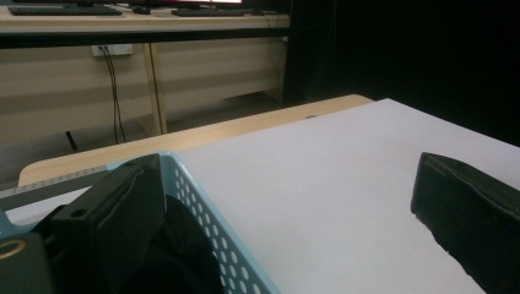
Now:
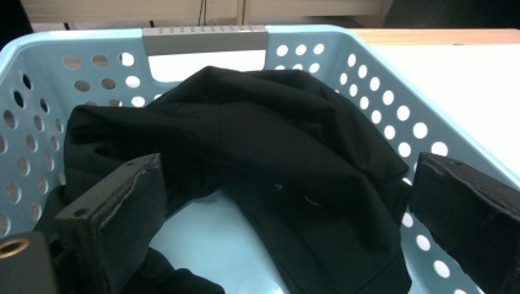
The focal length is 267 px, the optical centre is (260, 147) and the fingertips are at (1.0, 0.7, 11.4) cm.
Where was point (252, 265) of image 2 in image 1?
out of view
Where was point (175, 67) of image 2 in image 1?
[36, 210]
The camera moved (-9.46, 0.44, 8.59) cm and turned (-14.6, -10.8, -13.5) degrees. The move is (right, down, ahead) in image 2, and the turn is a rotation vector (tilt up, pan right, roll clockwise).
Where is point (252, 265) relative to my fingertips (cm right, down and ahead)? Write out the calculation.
In image 1: out of view, so can't triangulate
Depth ~ 15.5 cm
Right of the camera = (x - centre x) * depth / focal length = (252 - 260) * 15.5 / 267 = -0.5 cm
Down from the camera = (y - centre y) * depth / focal length = (265 - 147) * 15.5 / 267 = 6.9 cm
Offset = (right, down, depth) - fingertips = (-0.5, 6.9, 15.5) - (1.0, 0.7, 11.4) = (-1.5, 6.2, 4.1) cm
Between the fingers? no
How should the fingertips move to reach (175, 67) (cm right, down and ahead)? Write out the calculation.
In image 1: (36, 210)
Lens distortion: small
Without the rotation = (36, 210) rotated by (14.6, 10.8, 13.5) degrees = (111, 96)
Parallax in x = 111 - 175 = -64 px
Pixels from centre = 111 - 260 = -149 px
Depth = (focal length * move right - pixels from centre * move ahead) / parallax = (267 * (-9.46) - (-149) * 8.59) / (-64) = (-2525.82 - (-1279.91)) / (-64) = -1245.91 / (-64) = 19.5 cm
Right of the camera = (x - centre x) * depth / focal length = (175 - 260) * 19.5 / 267 = -6.2 cm
Down from the camera = (y - centre y) * depth / focal length = (67 - 147) * 19.5 / 267 = -5.8 cm
Offset = (right, down, depth) - fingertips = (-6.2, -5.8, 19.5) - (1.0, 0.7, 11.4) = (-7.2, -6.5, 8.1) cm
Between the fingers? no
